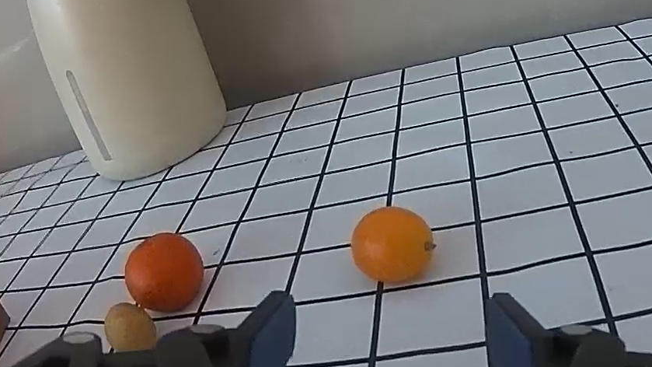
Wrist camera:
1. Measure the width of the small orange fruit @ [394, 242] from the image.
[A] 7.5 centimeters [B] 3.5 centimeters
B
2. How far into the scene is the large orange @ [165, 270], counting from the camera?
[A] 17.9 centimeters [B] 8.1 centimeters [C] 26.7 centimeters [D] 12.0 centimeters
C
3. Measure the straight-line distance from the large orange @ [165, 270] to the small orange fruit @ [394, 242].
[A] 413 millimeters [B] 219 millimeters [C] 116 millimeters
C
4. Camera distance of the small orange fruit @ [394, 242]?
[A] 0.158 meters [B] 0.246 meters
B
